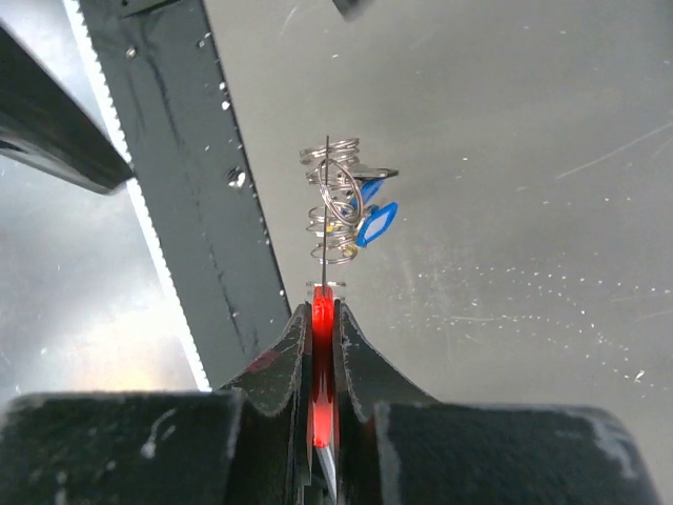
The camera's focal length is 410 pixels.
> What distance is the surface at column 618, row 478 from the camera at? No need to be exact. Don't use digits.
Three centimetres
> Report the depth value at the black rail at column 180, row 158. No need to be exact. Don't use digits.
Thirty-nine centimetres
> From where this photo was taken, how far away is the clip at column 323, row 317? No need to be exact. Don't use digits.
Twelve centimetres
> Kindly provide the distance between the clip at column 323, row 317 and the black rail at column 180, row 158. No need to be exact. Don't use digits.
Thirty-three centimetres
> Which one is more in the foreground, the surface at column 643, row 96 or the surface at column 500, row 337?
The surface at column 643, row 96
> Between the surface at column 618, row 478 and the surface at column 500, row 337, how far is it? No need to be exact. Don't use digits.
Thirty-nine centimetres
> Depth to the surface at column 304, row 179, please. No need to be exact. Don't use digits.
Thirty-eight centimetres
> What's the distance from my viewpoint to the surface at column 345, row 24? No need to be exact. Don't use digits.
Thirty-four centimetres
